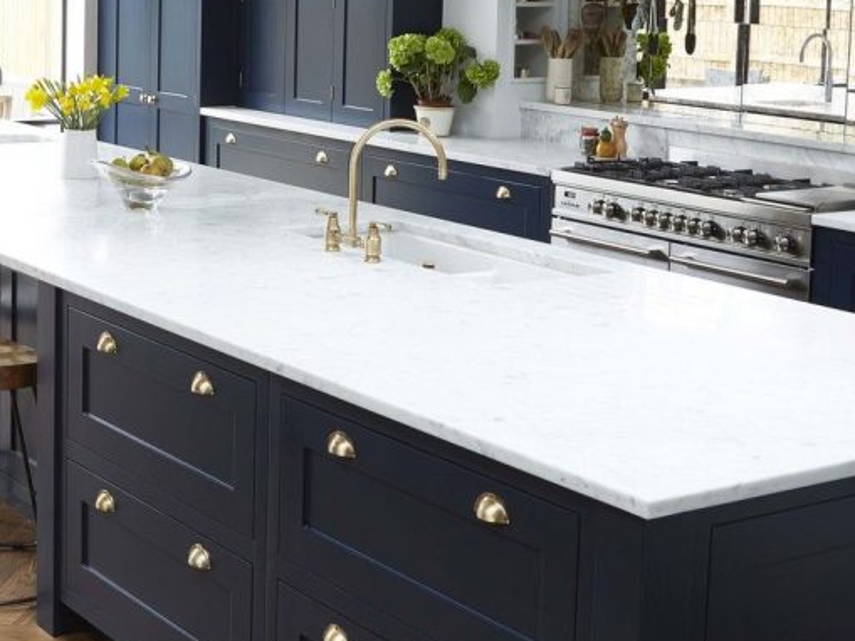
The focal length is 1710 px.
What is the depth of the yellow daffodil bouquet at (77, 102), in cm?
555.1
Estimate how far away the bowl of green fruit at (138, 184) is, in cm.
490.2
